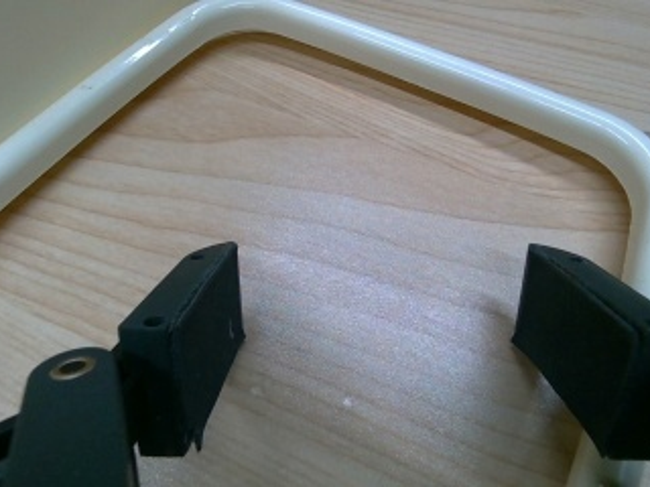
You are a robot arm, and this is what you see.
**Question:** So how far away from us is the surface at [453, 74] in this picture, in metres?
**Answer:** It's 0.135 m away.

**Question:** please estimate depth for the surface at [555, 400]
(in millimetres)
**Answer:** It's roughly 97 mm from the lens.

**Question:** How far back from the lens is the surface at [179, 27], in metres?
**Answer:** About 0.150 m from the camera.

